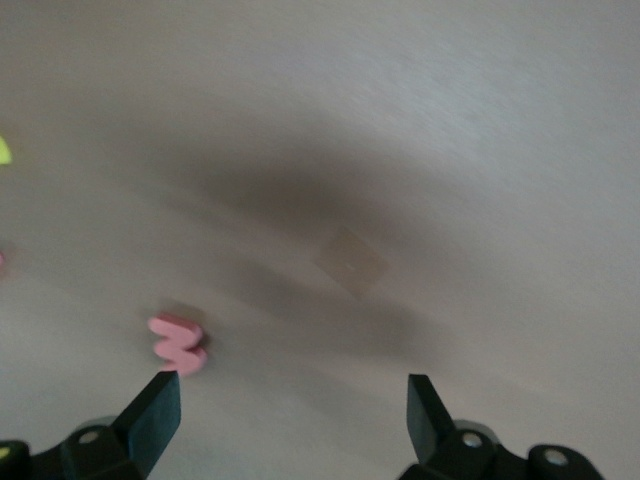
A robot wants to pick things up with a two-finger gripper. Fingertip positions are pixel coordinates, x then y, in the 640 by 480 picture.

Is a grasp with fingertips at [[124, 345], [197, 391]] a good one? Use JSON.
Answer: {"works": false, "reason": "slips"}

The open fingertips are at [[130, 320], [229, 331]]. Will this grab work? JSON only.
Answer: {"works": true}

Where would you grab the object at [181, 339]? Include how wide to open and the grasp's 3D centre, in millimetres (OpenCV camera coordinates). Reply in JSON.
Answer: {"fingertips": [[140, 340], [223, 342]], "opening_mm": 47, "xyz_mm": [-75, 53, 204]}

